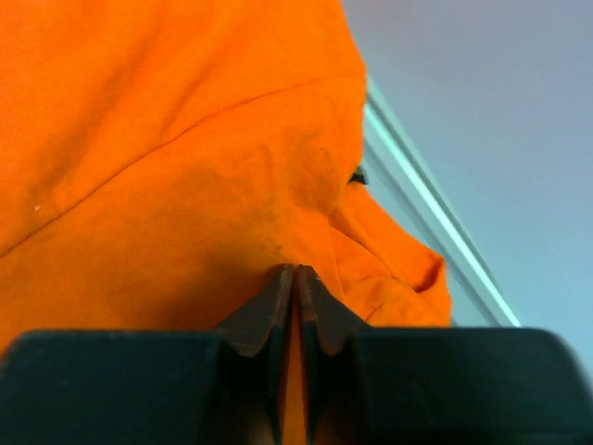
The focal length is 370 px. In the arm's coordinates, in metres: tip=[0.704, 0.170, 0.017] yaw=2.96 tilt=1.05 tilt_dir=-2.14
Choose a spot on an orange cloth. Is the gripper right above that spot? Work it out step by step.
Orange cloth: at (182, 136)
Going straight down, the gripper lands at: (293, 272)
Gap right in the picture ≈ -0.046 m
Gap up in the picture ≈ 0.050 m
Picture right, in the arm's axes = (cos(yaw), sin(yaw)) = (cos(2.96), sin(2.96)) = (-0.984, 0.181)
Picture up, in the arm's axes = (-sin(yaw), cos(yaw)) = (-0.181, -0.984)
Move = gap right × picture right + gap up × picture up = -0.046 × (-0.984, 0.181) + 0.050 × (-0.181, -0.984) = (0.036, -0.058) m
Target = tip + move = (0.704, 0.170) + (0.036, -0.058) = (0.740, 0.112) m
Length of the move = √(0.036² + (-0.058)²) = 0.068 m
Lined up (within 0.02 m)? 0.068 ≥ 0.02, so no
